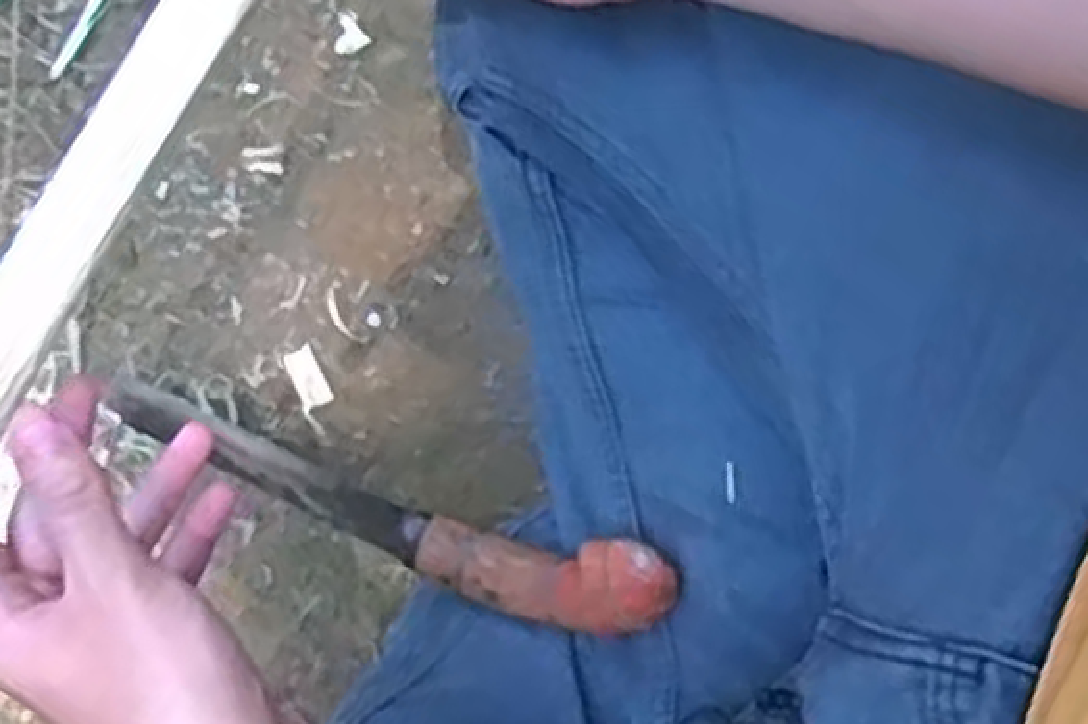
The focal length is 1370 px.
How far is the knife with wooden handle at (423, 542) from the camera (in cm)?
63.8
